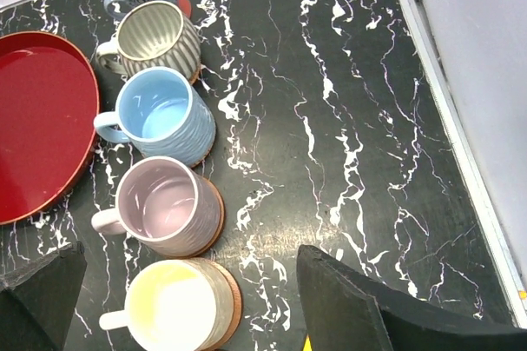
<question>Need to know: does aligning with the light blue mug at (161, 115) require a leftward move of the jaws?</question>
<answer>Yes.</answer>
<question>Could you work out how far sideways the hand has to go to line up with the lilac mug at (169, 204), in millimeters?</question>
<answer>left: 35</answer>
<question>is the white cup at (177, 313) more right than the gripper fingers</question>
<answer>No.</answer>
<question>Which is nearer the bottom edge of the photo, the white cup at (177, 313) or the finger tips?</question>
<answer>The white cup at (177, 313).</answer>
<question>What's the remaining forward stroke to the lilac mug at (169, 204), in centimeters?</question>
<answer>21.9</answer>
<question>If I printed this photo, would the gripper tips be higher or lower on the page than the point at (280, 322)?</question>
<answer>Higher.</answer>
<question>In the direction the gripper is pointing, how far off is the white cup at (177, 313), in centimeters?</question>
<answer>8.3</answer>
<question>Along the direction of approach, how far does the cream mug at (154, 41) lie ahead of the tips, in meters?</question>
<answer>0.386</answer>
